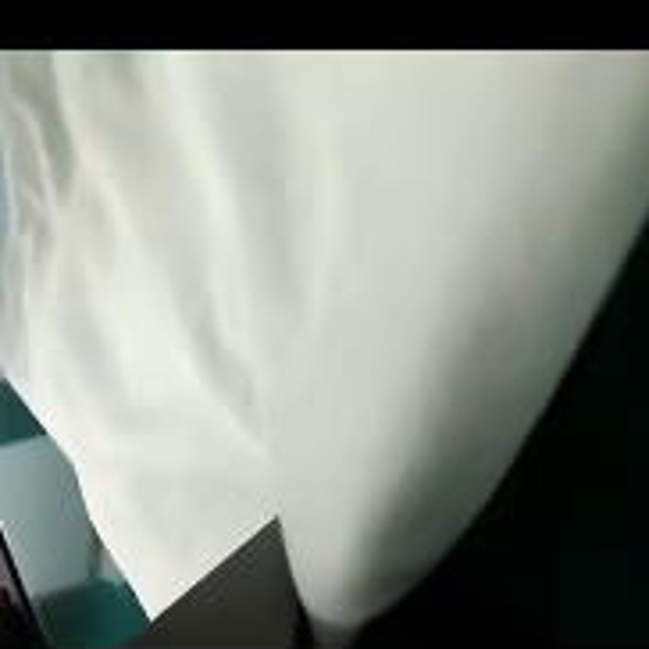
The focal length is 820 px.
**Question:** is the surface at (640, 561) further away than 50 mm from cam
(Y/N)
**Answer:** Y.

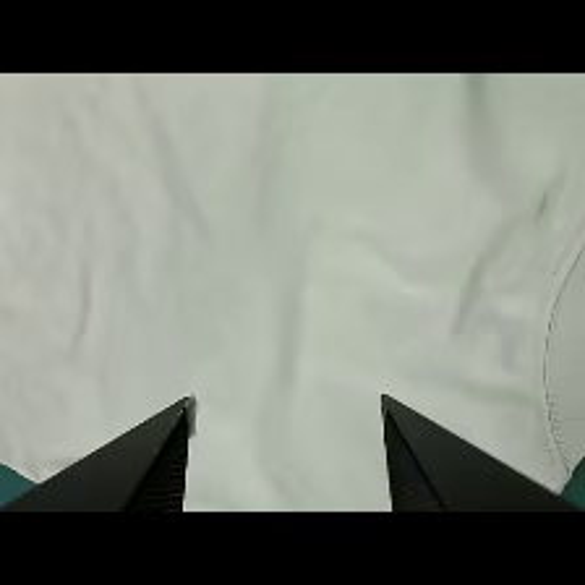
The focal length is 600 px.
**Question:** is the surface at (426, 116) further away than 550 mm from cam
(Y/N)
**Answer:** N.

